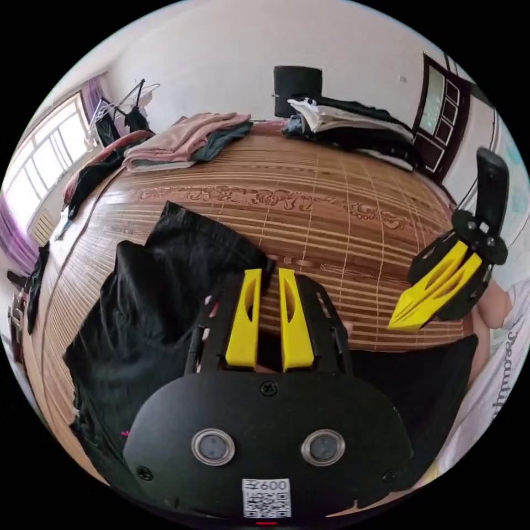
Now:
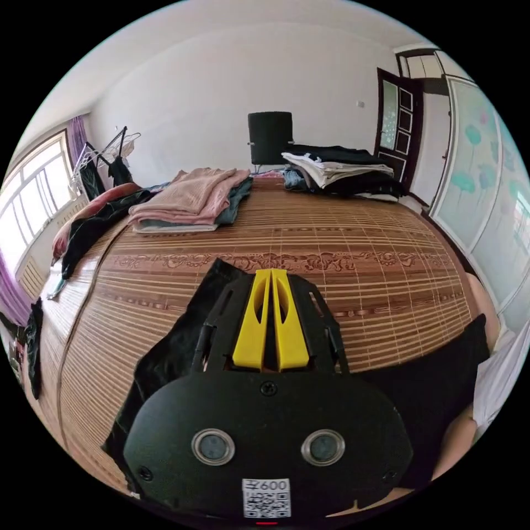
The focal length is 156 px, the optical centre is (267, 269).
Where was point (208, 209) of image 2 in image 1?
[183, 147]
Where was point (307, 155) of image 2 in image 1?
[306, 100]
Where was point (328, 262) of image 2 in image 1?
[280, 199]
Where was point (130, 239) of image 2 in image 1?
[124, 178]
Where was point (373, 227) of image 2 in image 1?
[361, 177]
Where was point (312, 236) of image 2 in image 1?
[276, 173]
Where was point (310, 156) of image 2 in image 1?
[308, 100]
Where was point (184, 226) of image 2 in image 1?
[165, 164]
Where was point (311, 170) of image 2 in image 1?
[308, 115]
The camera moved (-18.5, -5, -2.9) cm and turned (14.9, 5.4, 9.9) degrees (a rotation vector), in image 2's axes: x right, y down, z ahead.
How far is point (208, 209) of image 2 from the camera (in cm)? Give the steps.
Match in image 1: (183, 147)
Lens distortion: too large to triangulate
Depth ≈ 46.5 cm
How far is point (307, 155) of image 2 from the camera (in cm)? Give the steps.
Match in image 1: (306, 100)
Lens distortion: too large to triangulate
Depth ≈ 60.5 cm
